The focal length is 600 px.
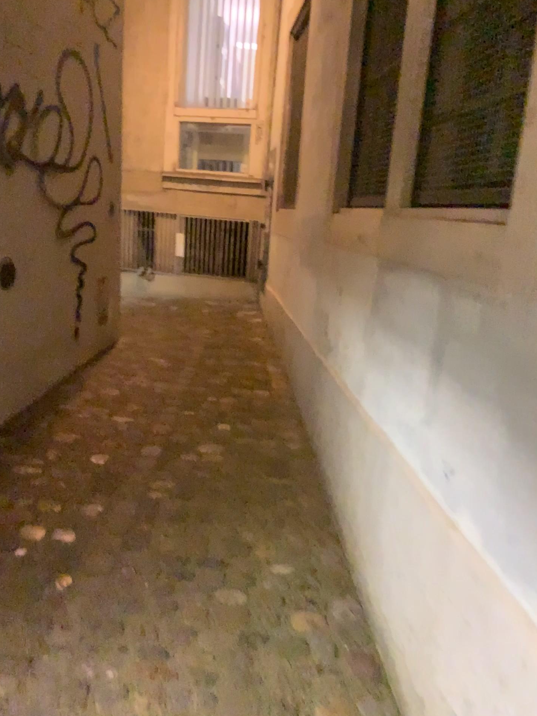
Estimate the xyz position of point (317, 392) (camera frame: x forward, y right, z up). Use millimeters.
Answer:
(2695, 218, -153)

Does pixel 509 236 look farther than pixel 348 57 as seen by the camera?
No

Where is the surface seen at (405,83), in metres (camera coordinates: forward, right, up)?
(1.70, 0.39, 0.78)

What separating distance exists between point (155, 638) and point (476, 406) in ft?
3.51

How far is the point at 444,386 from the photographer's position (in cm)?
132

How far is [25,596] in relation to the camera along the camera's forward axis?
5.69 ft

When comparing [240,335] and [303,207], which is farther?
[240,335]

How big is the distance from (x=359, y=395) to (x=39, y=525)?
3.85 ft

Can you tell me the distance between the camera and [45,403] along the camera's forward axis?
2992 millimetres

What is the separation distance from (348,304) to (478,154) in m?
0.95

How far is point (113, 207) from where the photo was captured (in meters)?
3.77

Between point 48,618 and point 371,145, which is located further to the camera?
point 371,145

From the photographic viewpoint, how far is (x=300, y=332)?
3265 mm

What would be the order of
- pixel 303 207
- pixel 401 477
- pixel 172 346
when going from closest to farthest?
pixel 401 477
pixel 303 207
pixel 172 346

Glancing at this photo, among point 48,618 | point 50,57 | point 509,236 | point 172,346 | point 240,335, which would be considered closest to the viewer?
point 509,236

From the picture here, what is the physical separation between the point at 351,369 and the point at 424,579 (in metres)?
0.95

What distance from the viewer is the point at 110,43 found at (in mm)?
3433

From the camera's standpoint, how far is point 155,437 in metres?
2.76

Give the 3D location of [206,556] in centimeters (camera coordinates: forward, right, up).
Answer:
(197, -20, -65)

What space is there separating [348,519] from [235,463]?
0.70 metres

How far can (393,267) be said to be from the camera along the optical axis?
1740 mm

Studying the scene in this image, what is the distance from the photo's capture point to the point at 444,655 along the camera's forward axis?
1.21m

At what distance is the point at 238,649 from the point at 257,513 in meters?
0.65
